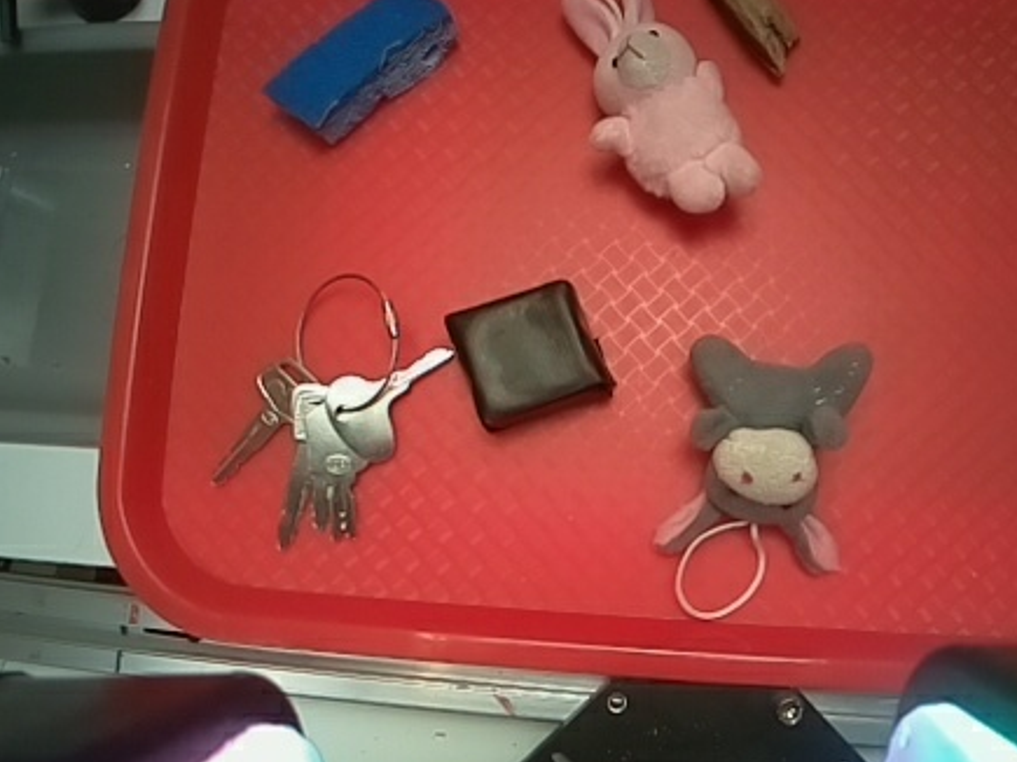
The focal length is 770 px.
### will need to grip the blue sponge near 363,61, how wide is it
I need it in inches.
Roughly 1.4 in

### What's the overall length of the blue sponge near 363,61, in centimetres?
Roughly 7.4 cm

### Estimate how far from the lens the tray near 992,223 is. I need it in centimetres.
Roughly 29.6 cm

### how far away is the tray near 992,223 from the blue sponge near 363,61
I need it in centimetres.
Roughly 25.4 cm

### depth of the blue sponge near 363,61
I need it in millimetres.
Roughly 294 mm

